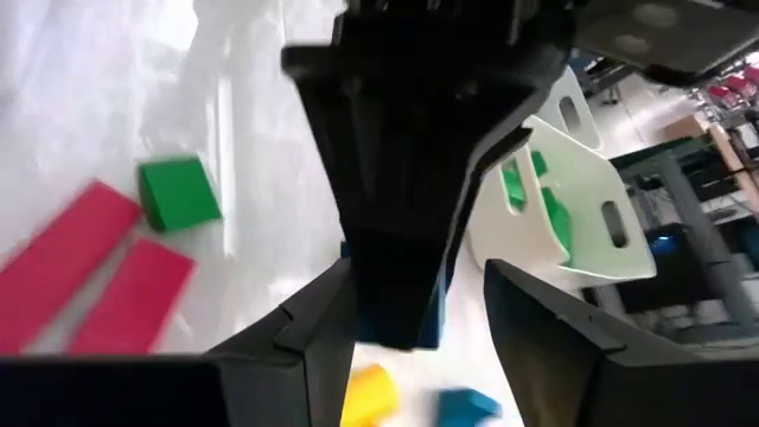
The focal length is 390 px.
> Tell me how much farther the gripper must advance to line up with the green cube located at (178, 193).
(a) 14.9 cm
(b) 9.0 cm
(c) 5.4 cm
b
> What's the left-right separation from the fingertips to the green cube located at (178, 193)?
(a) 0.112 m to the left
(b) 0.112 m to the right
a
